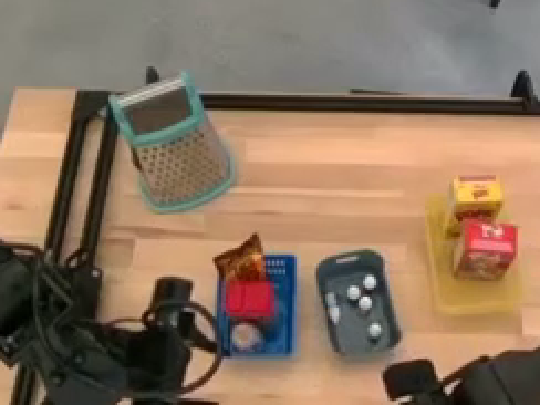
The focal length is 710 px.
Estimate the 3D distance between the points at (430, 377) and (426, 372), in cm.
0.7
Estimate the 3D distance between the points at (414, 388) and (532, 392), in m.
0.20
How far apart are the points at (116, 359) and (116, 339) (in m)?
0.02
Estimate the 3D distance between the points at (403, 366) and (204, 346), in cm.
22.9
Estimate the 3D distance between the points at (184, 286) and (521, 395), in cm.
34.7
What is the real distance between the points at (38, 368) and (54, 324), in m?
0.04
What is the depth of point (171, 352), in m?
0.65
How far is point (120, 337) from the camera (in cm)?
67.8
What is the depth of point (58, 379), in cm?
57.4
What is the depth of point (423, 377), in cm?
81.6
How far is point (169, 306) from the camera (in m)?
0.72
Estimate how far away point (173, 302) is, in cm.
71.7
